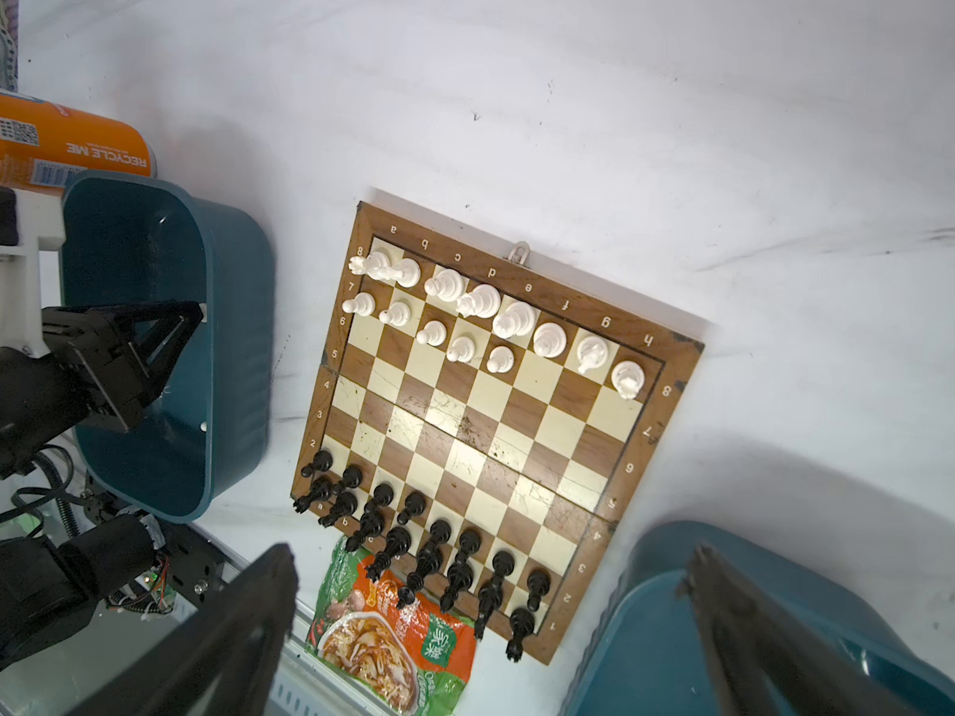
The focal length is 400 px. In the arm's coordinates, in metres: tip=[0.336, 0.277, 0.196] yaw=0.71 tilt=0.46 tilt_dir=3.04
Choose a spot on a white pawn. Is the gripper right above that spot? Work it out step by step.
White pawn: pixel (361, 304)
Where the gripper would land: (571, 388)
Offset right in the picture ≈ -0.146 m
Offset up in the picture ≈ 0.046 m
Picture right, in the arm's axes = (cos(yaw), sin(yaw)) = (cos(0.71), sin(0.71)) = (0.758, 0.652)
Picture up, in the arm's axes = (-sin(yaw), cos(yaw)) = (-0.652, 0.758)
Move = offset right · picture right + offset up · picture up = -0.146 · (0.758, 0.652) + 0.046 · (-0.652, 0.758) = (-0.141, -0.060) m
Target = tip + move = (0.336, 0.277) + (-0.141, -0.060) = (0.195, 0.217) m
Length of the move = √((-0.141)² + (-0.060)²) = 0.153 m
Lined up (within 0.02 m)? 0.153 ≥ 0.02, so no
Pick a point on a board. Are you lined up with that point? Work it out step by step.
Board: pixel (524, 448)
Where the gripper would land: (571, 388)
Offset right in the picture ≈ -0.029 m
Offset up in the picture ≈ -0.042 m
Picture right, in the arm's axes = (cos(yaw), sin(yaw)) = (cos(0.71), sin(0.71)) = (0.758, 0.652)
Picture up, in the arm's axes = (-sin(yaw), cos(yaw)) = (-0.652, 0.758)
Move = offset right · picture right + offset up · picture up = -0.029 · (0.758, 0.652) + (-0.042) · (-0.652, 0.758) = (0.005, -0.051) m
Target = tip + move = (0.336, 0.277) + (0.005, -0.051) = (0.341, 0.226) m
Length of the move = √(0.005² + (-0.051)²) = 0.051 m
Lined up (within 0.02 m)? 0.051 ≥ 0.02, so no
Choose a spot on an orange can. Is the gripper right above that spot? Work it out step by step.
Orange can: pixel (15, 140)
Where the gripper would land: (571, 388)
Offset right in the picture ≈ -0.365 m
Offset up in the picture ≈ 0.149 m
Picture right, in the arm's axes = (cos(yaw), sin(yaw)) = (cos(0.71), sin(0.71)) = (0.758, 0.652)
Picture up, in the arm's axes = (-sin(yaw), cos(yaw)) = (-0.652, 0.758)
Move = offset right · picture right + offset up · picture up = -0.365 · (0.758, 0.652) + 0.149 · (-0.652, 0.758) = (-0.374, -0.125) m
Target = tip + move = (0.336, 0.277) + (-0.374, -0.125) = (-0.038, 0.152) m
Length of the move = √((-0.374)² + (-0.125)²) = 0.394 m
Lined up (within 0.02 m)? 0.394 ≥ 0.02, so no
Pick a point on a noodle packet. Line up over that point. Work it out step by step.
Noodle packet: pixel (404, 650)
Where the gripper would land: (571, 388)
Offset right in the picture ≈ -0.130 m
Offset up in the picture ≈ -0.220 m
Picture right, in the arm's axes = (cos(yaw), sin(yaw)) = (cos(0.71), sin(0.71)) = (0.758, 0.652)
Picture up, in the arm's axes = (-sin(yaw), cos(yaw)) = (-0.652, 0.758)
Move = offset right · picture right + offset up · picture up = -0.130 · (0.758, 0.652) + (-0.220) · (-0.652, 0.758) = (0.045, -0.252) m
Target = tip + move = (0.336, 0.277) + (0.045, -0.252) = (0.381, 0.025) m
Length of the move = √(0.045² + (-0.252)²) = 0.256 m
Lined up before moving (within 0.02 m)? 0.256 ≥ 0.02, so no
